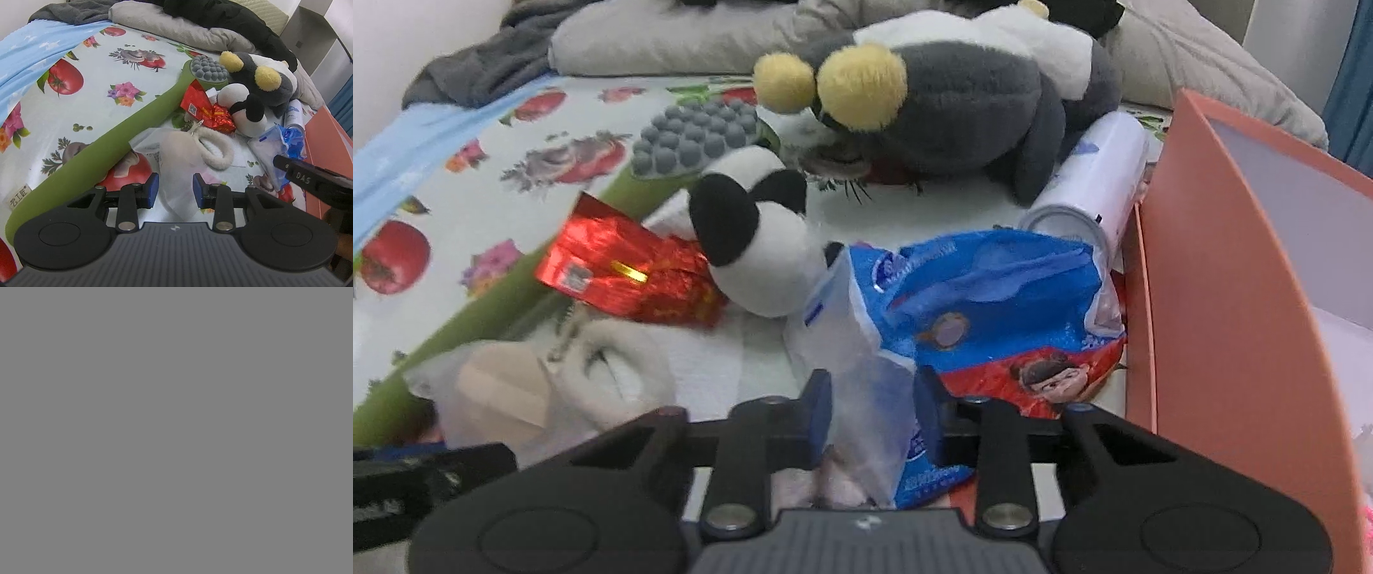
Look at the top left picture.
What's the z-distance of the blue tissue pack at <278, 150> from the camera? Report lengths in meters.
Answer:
0.227 m, roughly.
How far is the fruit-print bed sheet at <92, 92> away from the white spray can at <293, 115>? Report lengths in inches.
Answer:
~17.0 in
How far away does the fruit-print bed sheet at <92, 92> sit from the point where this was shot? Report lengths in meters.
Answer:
The fruit-print bed sheet at <92, 92> sits about 0.216 m away.
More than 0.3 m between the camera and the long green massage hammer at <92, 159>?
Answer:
no
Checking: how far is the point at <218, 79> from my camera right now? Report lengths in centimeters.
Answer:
Its depth is about 29.3 cm.
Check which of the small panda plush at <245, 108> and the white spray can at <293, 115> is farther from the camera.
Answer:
The white spray can is farther.
